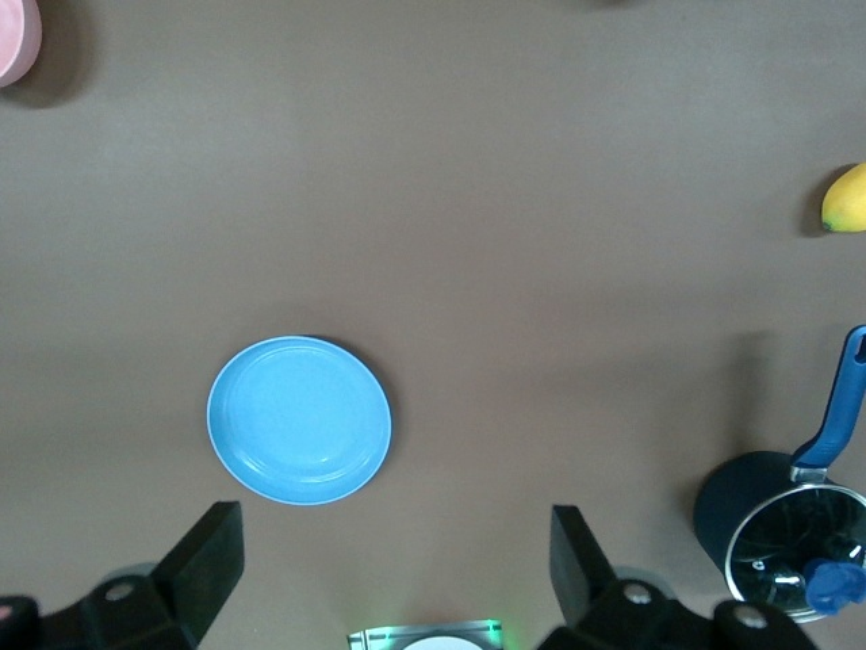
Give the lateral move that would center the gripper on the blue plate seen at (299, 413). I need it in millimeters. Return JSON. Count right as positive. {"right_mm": -137}
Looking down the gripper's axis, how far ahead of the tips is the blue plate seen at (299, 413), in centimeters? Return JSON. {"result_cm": 41.2}
